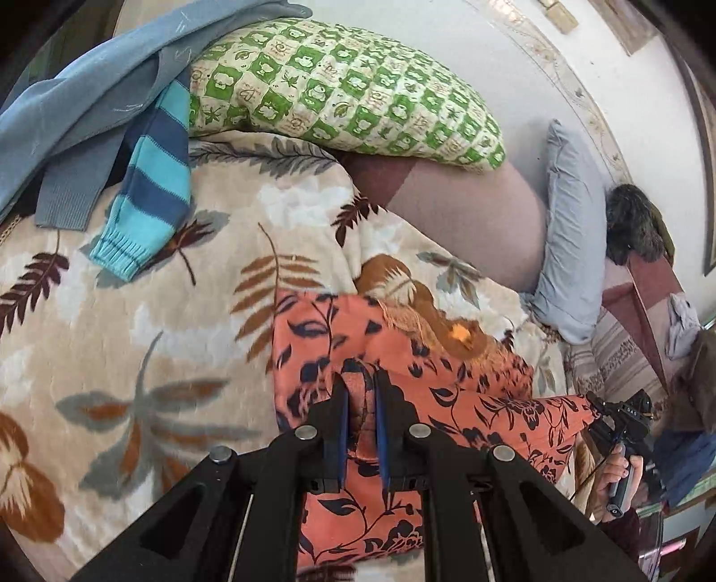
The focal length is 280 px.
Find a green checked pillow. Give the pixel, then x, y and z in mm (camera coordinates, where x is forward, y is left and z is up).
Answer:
(349, 90), at (273, 10, 282)

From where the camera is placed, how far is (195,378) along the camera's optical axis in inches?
7.27

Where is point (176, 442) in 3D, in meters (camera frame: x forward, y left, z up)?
(0.152, 0.132, -0.099)

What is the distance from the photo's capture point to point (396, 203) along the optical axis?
0.482 m

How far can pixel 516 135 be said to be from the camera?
22.94 inches

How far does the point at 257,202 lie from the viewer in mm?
297

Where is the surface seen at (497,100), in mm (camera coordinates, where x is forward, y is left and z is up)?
(509, -380, 562)

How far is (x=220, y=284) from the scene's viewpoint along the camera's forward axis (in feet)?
0.760

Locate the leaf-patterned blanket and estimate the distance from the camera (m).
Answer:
(178,314), 0.197 m

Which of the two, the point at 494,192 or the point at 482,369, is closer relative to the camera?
the point at 482,369

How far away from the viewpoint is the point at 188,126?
216mm

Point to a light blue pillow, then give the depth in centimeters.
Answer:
[568,233], 49.8 centimeters

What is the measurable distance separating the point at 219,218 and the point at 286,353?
0.163 m

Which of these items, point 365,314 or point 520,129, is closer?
point 365,314

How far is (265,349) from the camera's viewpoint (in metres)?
0.232

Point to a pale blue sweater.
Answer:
(89, 90)

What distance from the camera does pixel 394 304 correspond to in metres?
0.317

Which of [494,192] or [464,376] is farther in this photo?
[494,192]

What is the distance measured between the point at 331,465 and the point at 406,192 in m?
0.482

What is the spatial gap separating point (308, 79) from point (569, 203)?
635 mm

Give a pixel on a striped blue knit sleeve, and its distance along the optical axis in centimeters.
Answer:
(152,179), 20.8 centimeters

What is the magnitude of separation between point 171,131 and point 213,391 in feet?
0.900
